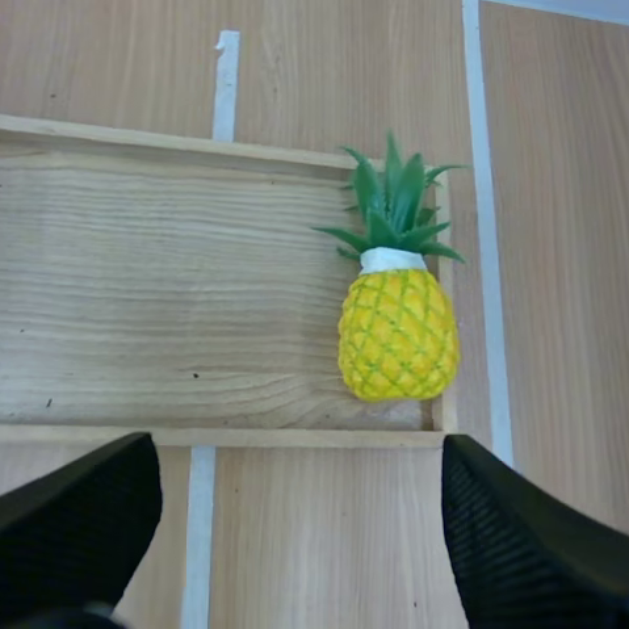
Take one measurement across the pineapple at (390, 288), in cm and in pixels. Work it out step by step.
Real size ≈ 11.4 cm
Edge pixels: (385, 162), (395, 398)
Apparent size = sqrt((395 - 385)^2 + (398 - 162)^2) = 236 px
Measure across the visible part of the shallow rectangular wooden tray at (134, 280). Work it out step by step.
Real size ≈ 15.8 cm
Edge pixels: (192, 444), (197, 139)
Apparent size = sqrt((197 - 192)^2 + (444 - 139)^2) = 305 px
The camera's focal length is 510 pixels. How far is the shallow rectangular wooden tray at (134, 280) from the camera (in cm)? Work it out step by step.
Distance from the camera = focal length * real size / apparent size = 510 * 15.8 / 305 = 26.4 cm
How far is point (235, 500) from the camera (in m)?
0.26
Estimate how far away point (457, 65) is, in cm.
34.6
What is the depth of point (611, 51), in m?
0.38
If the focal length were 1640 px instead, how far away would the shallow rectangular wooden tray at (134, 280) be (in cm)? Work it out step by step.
Distance from the camera = focal length * real size / apparent size = 1640 * 15.8 / 305 = 85.0 cm
